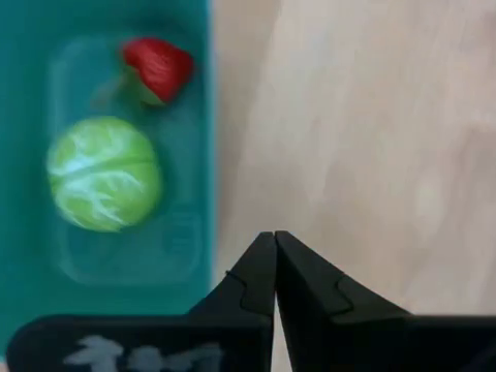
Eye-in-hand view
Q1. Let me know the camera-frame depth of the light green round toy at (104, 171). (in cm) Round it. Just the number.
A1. 15

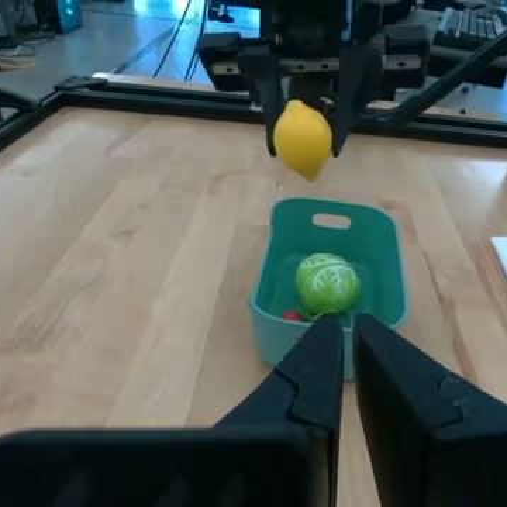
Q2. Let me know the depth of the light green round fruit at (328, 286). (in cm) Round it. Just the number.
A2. 33

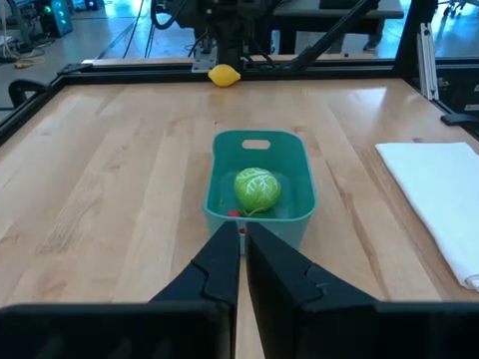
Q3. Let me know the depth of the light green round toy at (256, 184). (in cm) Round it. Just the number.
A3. 33

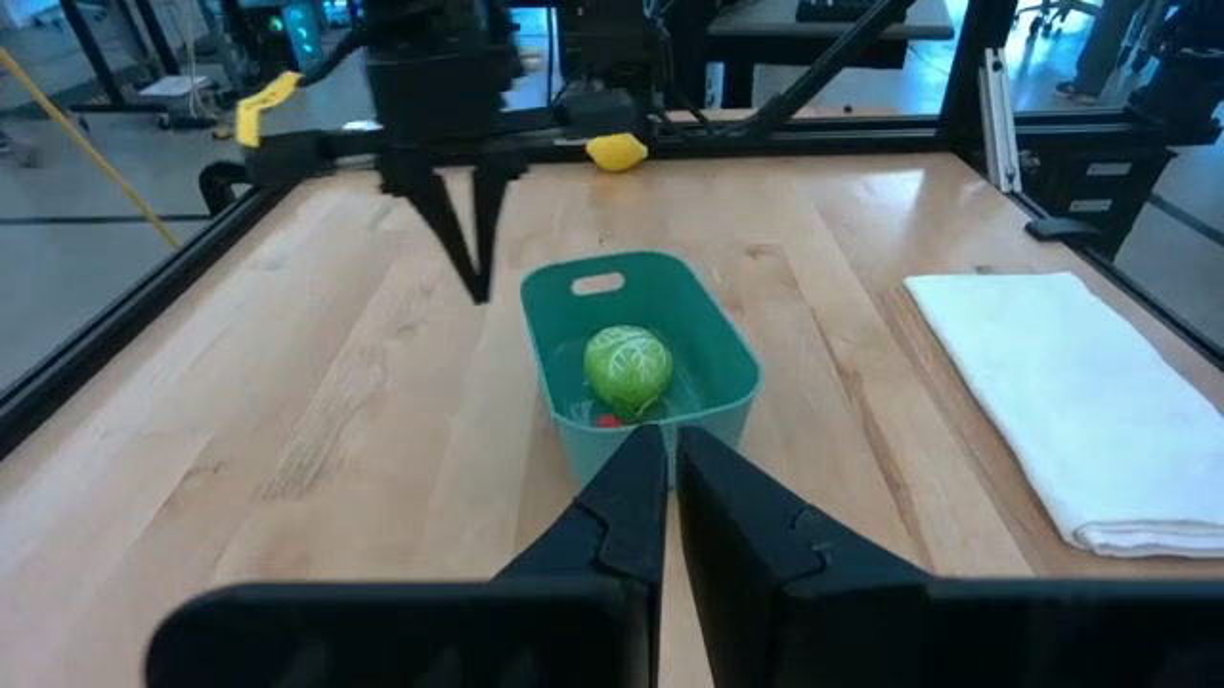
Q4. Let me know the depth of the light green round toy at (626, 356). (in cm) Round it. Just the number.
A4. 33

